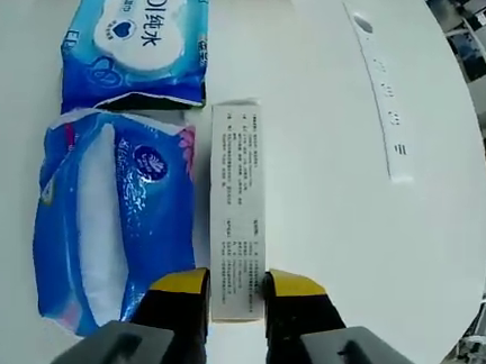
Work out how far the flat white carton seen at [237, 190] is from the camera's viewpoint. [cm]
Roughly 11.6cm.
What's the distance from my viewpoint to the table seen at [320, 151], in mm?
214mm from the camera.
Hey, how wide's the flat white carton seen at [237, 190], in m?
About 0.026m, judging by the image.
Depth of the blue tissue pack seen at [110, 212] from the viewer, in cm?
Around 10.0cm.
